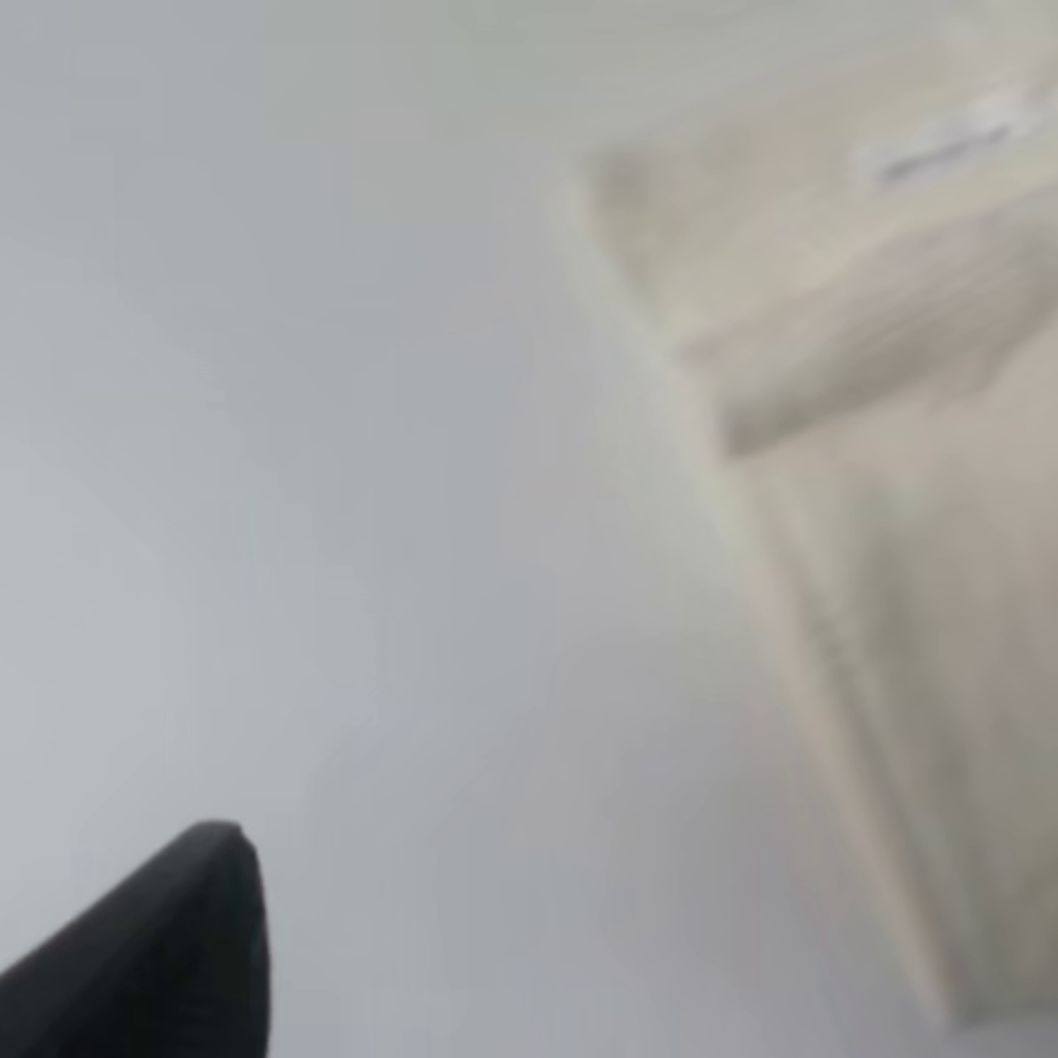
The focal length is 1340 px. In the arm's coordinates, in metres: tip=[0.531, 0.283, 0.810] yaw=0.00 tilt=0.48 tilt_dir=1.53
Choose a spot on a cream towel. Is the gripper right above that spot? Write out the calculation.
Cream towel: at (1034, 553)
Going straight down, the gripper lands at: (659, 772)
Offset right in the image ≈ 0.057 m
Offset up in the image ≈ 0.033 m
Image right, in the arm's axes = (cos(yaw), sin(yaw)) = (cos(0.00), sin(0.00)) = (1.000, 0.000)
Image up, in the arm's axes = (-sin(yaw), cos(yaw)) = (0.000, 1.000)
Move = offset right · image right + offset up · image up = 0.057 · (1.000, 0.000) + 0.033 · (0.000, 1.000) = (0.057, 0.033) m
Target = tip + move = (0.531, 0.283) + (0.057, 0.033) = (0.588, 0.316) m
Length of the move = √(0.057² + 0.033²) = 0.066 m
Lined up (within 0.02 m)? 0.066 ≥ 0.02, so no
